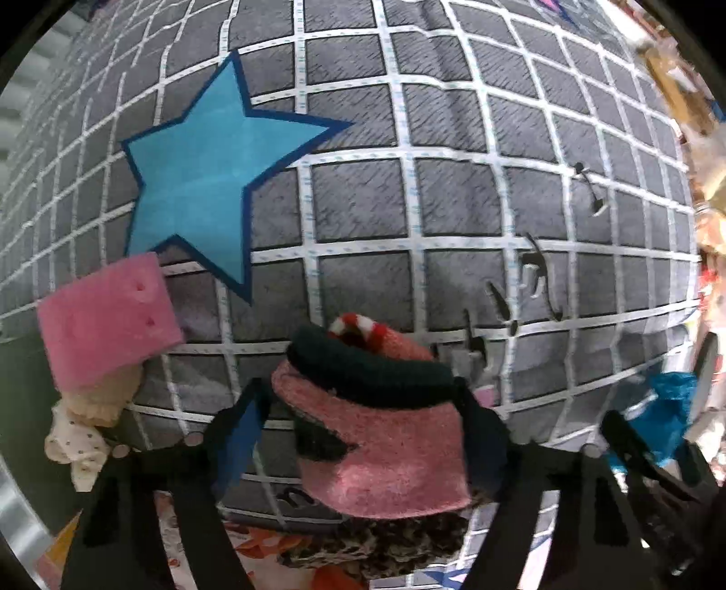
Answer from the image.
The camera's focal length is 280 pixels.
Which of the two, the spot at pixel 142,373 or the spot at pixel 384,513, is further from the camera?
the spot at pixel 142,373
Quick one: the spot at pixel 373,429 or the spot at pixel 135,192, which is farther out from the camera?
the spot at pixel 135,192
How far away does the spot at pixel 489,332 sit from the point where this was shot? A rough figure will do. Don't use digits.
four inches
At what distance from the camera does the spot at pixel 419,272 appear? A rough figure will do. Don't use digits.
four inches
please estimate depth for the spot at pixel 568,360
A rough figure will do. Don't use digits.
four inches
